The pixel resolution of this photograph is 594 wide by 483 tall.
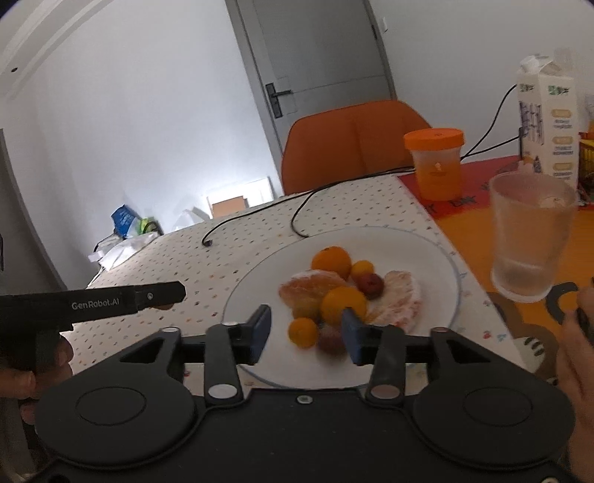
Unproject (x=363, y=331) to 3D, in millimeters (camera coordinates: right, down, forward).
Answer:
(21, 31, 96)

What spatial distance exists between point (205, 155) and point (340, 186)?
1456 mm

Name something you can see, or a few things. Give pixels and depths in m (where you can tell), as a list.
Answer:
- big orange (331, 262): 0.278 m
- white milk carton (548, 123)
- little dark red fruit (371, 284): 0.247 m
- orange-lidded plastic jar (436, 167): 0.386 m
- round white plate (427, 260): 0.241 m
- frosted clear tumbler (531, 238)

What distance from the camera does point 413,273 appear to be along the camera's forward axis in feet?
0.814

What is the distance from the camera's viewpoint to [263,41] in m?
1.382

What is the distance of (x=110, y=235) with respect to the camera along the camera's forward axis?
1971 millimetres

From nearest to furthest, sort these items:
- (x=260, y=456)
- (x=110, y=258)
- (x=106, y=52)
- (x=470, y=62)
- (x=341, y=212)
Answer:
(x=260, y=456)
(x=341, y=212)
(x=110, y=258)
(x=470, y=62)
(x=106, y=52)

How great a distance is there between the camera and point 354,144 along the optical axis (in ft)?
2.581

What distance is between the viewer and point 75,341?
0.323 metres

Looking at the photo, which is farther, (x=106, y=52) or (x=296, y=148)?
(x=106, y=52)

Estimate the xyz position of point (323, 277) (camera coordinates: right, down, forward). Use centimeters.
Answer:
(1.6, 2.9, 25.4)

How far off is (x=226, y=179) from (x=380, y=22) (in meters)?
1.482

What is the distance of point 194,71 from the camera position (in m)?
1.451

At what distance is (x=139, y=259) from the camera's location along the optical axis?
0.561 metres

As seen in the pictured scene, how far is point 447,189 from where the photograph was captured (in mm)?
400

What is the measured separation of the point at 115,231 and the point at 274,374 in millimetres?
2219

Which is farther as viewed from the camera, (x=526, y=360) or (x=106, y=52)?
(x=106, y=52)

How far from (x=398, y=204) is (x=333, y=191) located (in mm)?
174
